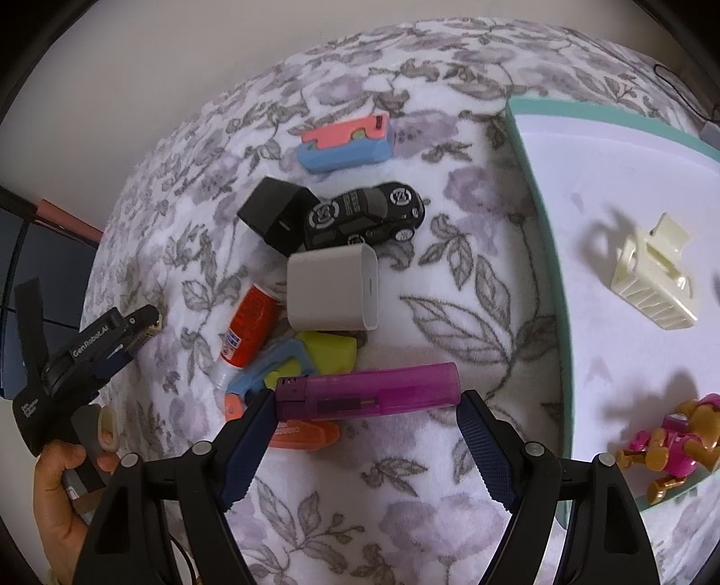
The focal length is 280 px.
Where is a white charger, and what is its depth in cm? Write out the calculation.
Location: (331, 283)
Opposite edges: (331, 247), (333, 330)
Size in pixels = sqrt((333 - 331)^2 + (330 - 247)^2) = 83 px
Real size: about 4.1 cm
Distance from the camera = focal length * real size / size in pixels = 280 * 4.1 / 83 = 13.8 cm
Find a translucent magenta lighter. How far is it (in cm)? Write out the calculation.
Location: (376, 393)
Opposite edges: (365, 371), (369, 416)
Size in pixels = sqrt((369 - 365)^2 + (416 - 371)^2) = 45 px
Real size: about 1.9 cm
Distance from the camera = focal length * real size / size in pixels = 280 * 1.9 / 45 = 11.8 cm
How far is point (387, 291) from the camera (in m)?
0.152
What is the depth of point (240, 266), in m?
0.198
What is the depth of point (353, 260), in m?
0.129
